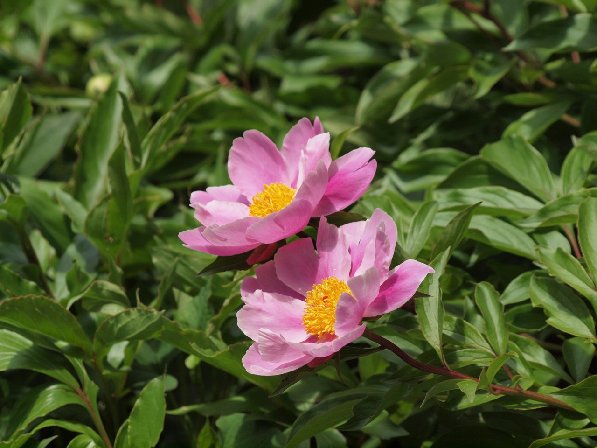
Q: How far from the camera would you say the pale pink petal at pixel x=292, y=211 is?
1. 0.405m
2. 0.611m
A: 1. 0.405m
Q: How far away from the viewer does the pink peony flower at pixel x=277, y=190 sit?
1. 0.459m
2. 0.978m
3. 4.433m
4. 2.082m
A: 1. 0.459m
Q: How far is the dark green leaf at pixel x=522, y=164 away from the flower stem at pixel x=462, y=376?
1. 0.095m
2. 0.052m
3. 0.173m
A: 3. 0.173m
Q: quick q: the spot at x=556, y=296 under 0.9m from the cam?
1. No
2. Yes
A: 2. Yes
